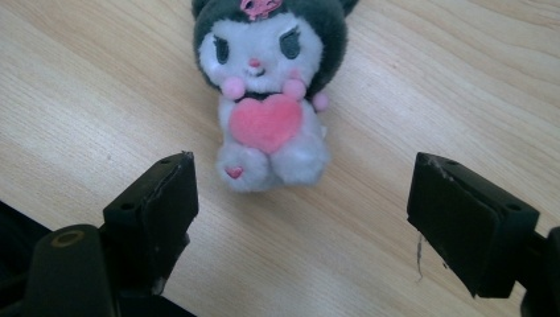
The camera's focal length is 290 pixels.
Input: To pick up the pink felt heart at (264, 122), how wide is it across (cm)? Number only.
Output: 2.8
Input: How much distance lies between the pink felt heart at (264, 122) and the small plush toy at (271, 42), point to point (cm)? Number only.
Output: 3.3
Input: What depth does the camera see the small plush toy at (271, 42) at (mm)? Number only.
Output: 120
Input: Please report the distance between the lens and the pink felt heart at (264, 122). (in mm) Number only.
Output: 118
